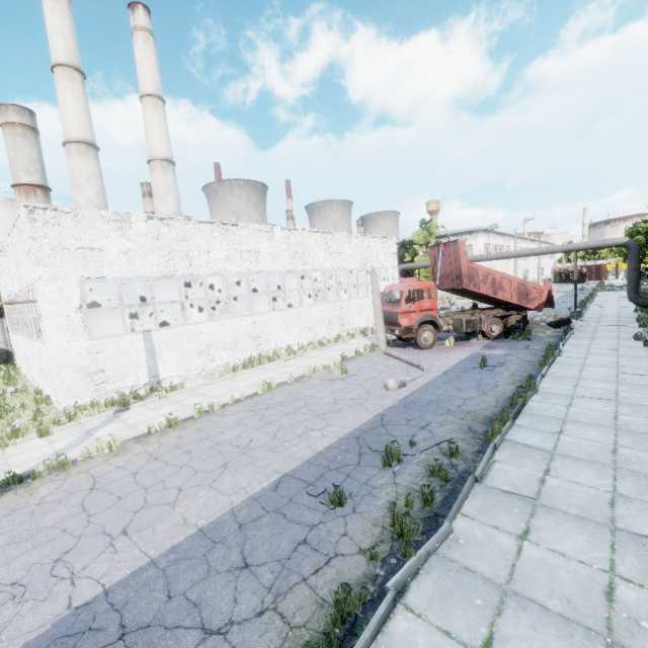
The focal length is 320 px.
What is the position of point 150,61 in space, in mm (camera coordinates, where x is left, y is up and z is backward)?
(17384, 26305, -32438)

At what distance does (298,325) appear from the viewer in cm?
2162

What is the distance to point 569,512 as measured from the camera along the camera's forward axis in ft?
17.6

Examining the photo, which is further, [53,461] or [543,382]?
[543,382]

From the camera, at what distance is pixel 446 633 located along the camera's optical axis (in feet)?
12.2

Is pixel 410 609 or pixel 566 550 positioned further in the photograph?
pixel 566 550

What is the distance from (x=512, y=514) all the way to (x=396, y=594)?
99.7 inches

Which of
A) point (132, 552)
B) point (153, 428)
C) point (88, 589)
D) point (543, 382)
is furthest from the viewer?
point (543, 382)

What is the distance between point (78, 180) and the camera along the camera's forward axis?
28328 millimetres

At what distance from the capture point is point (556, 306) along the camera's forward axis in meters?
31.3

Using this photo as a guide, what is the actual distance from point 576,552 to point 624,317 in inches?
975

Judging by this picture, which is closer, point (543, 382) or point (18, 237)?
point (543, 382)

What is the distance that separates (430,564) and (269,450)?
15.6ft

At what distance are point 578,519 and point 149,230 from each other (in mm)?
17029

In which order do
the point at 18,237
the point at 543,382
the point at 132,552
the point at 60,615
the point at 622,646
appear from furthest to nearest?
the point at 18,237 → the point at 543,382 → the point at 132,552 → the point at 60,615 → the point at 622,646

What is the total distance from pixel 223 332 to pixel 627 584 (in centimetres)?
1658

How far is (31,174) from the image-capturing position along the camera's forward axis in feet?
201

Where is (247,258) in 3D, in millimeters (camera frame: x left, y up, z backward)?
(4394, 3754, -18625)

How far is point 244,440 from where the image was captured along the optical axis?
894 cm

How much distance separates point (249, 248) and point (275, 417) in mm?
11416

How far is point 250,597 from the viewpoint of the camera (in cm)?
438

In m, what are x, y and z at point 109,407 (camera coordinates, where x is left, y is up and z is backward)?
(8.63, -3.37, -13.05)

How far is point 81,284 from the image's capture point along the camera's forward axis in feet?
42.4
